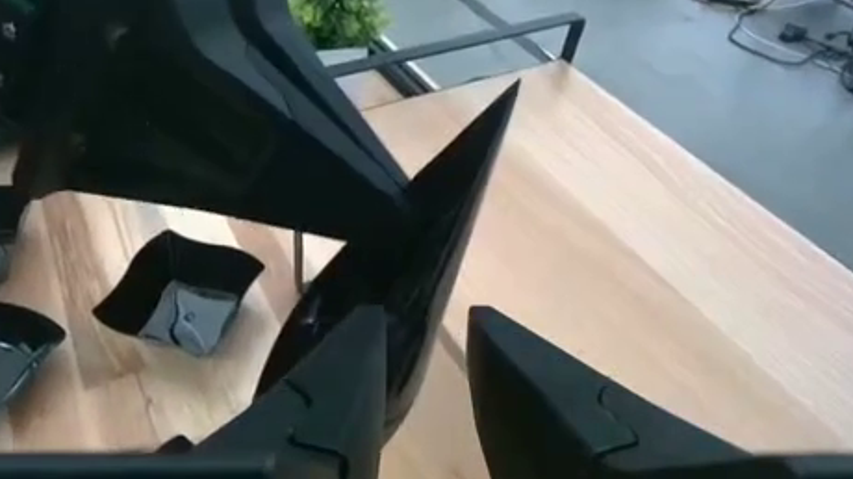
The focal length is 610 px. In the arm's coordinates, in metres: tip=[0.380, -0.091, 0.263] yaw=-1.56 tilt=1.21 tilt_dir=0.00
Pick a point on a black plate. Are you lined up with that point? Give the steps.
Black plate: at (447, 214)
Where the gripper would land if it went straight down: (428, 329)
Gap right in the picture ≈ 0.003 m
Gap up in the picture ≈ 0.017 m
Picture right, in the arm's axes = (cos(yaw), sin(yaw)) = (cos(-1.56), sin(-1.56)) = (0.011, -1.000)
Picture up, in the arm's axes = (-sin(yaw), cos(yaw)) = (1.000, 0.011)
Move = gap right * picture right + gap up * picture up = 0.003 * (0.011, -1.000) + 0.017 * (1.000, 0.011) = (0.017, -0.003) m
Target = tip + move = (0.380, -0.091) + (0.017, -0.003) = (0.397, -0.094) m
Distance to move = sqrt(0.017^2 + (-0.003)^2) = 0.017 m
Lined up (within 0.02 m)? 0.017 < 0.02, so yes
